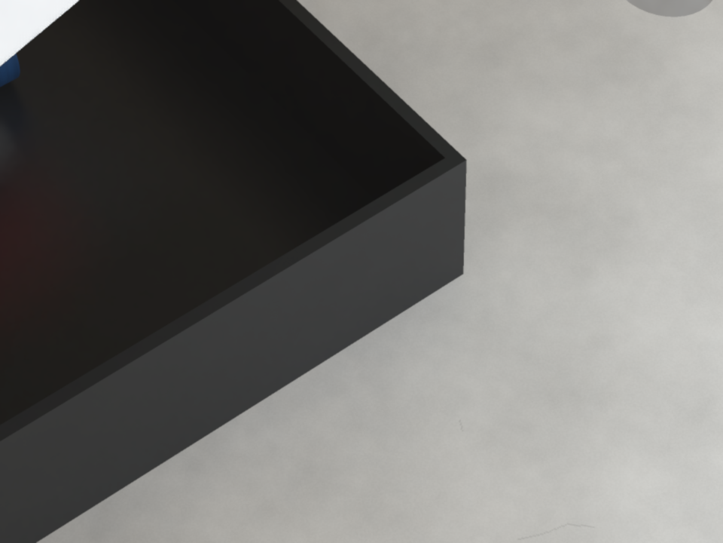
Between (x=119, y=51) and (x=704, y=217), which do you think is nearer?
(x=704, y=217)

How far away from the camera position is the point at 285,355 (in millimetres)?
818

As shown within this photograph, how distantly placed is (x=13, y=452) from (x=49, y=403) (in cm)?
2.3

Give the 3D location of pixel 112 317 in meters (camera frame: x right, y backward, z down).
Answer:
(-0.106, -0.854, 0.020)

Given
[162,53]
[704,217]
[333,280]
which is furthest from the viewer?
[162,53]

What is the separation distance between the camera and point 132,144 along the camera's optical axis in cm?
91.5

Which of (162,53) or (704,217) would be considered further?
(162,53)

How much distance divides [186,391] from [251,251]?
10.5 cm

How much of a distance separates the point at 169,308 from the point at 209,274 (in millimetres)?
24

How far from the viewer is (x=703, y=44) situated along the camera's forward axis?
950mm

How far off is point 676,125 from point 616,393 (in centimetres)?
15.3

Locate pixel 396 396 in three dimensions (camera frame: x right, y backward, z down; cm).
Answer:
(1.4, -83.0, 5.2)

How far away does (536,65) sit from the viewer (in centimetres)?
94.3

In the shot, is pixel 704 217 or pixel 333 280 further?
pixel 704 217

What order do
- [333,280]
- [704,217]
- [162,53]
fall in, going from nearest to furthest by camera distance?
[333,280], [704,217], [162,53]

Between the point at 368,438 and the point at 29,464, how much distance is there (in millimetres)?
143

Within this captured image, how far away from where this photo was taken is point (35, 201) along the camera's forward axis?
0.895 m

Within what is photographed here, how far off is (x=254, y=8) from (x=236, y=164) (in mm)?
70

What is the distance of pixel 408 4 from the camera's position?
3.184ft

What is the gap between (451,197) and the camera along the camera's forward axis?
82.1 centimetres

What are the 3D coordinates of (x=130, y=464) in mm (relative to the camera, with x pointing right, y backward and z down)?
(-92, -798, 77)

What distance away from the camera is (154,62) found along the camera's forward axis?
94.6 centimetres

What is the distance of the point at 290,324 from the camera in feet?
2.643
